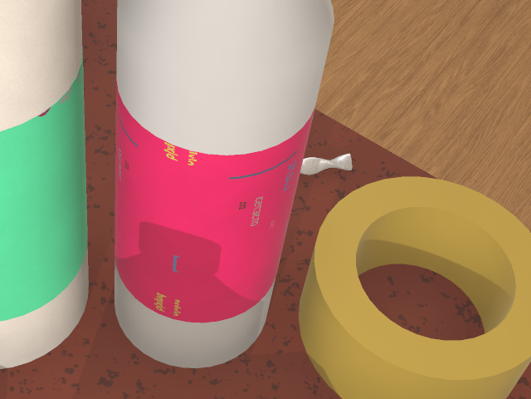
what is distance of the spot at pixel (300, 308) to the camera 18.7 inches.
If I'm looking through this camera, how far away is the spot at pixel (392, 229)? 19.1 inches.
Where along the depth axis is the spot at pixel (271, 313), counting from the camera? 18.9 inches.
